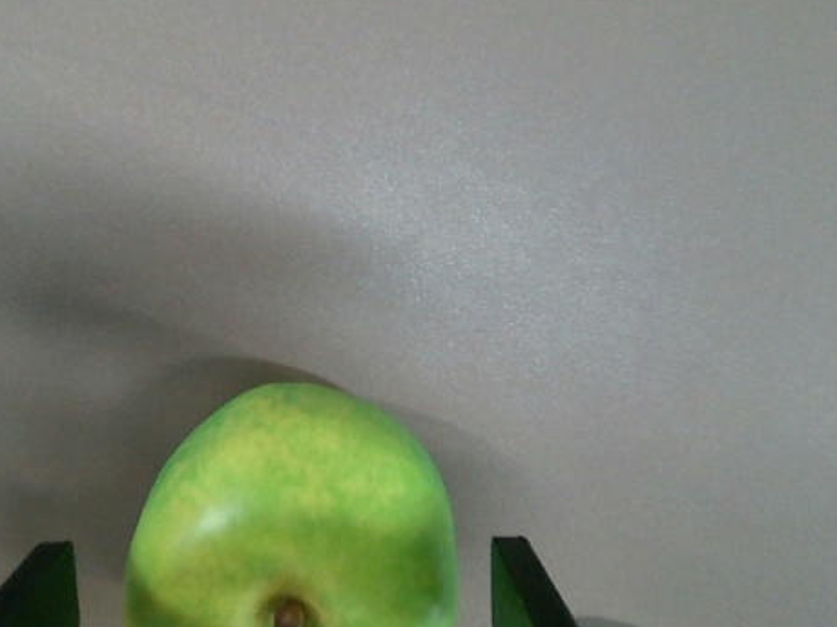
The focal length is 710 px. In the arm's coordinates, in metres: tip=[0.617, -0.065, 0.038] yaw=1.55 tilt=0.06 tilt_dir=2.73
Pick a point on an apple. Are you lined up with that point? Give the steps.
Apple: pixel (292, 560)
Going straight down, the gripper lands at: (284, 553)
Error right in the image ≈ 0.003 m
Error up in the image ≈ 0.007 m
Image right, in the arm's axes = (cos(yaw), sin(yaw)) = (cos(1.55), sin(1.55)) = (0.021, 1.000)
Image up, in the arm's axes = (-sin(yaw), cos(yaw)) = (-1.000, 0.021)
Move = error right · image right + error up · image up = 0.003 · (0.021, 1.000) + 0.007 · (-1.000, 0.021) = (-0.007, 0.003) m
New position = tip + move = (0.617, -0.065) + (-0.007, 0.003) = (0.610, -0.062) m
Length of the move = √((-0.007)² + 0.003²) = 0.008 m
Lined up (within 0.02 m)? 0.008 < 0.02, so yes
